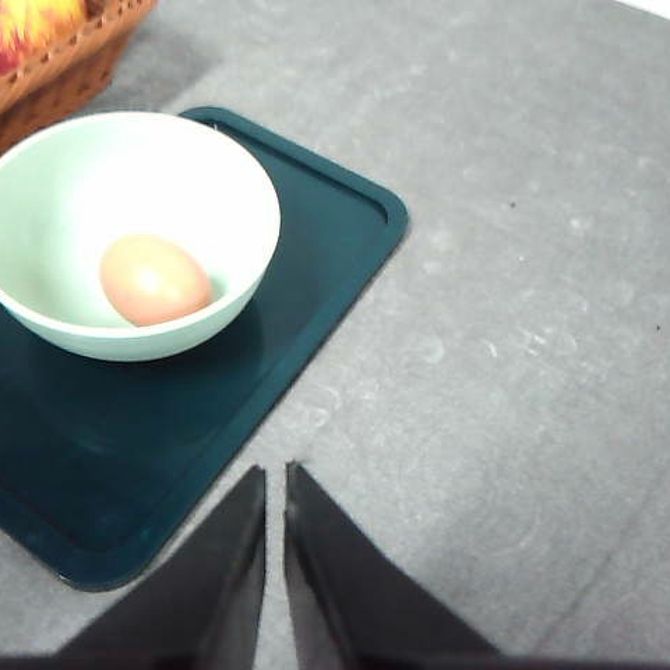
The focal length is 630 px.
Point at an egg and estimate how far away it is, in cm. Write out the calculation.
Pixel: (152, 279)
Edges: (105, 292), (195, 262)
Size in the image = √((195 − 105)² + (292 − 262)²) = 95 px
Physical size ≈ 4.3 cm
Distance from the camera = focal length × physical size ÷ size in the image = 630 × 4.3 ÷ 95 = 28.5 cm
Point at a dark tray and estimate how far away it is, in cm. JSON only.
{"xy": [87, 454], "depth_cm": 27.4}
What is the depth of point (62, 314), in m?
0.299
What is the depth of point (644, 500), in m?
0.286
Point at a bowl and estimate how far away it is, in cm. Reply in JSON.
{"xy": [99, 177], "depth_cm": 31.5}
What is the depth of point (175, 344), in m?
0.260
